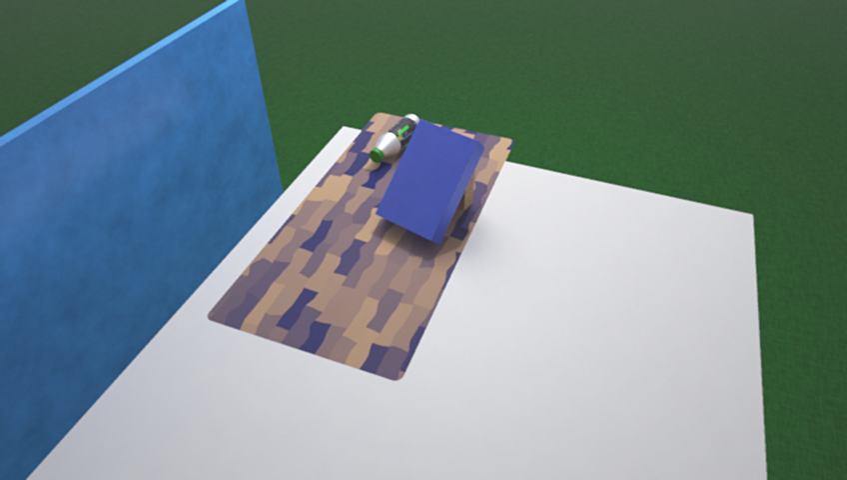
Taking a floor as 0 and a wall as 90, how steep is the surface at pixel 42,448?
90°
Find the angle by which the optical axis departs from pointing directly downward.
47°
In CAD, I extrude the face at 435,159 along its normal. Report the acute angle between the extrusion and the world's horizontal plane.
48°
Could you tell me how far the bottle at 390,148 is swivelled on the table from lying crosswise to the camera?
58°
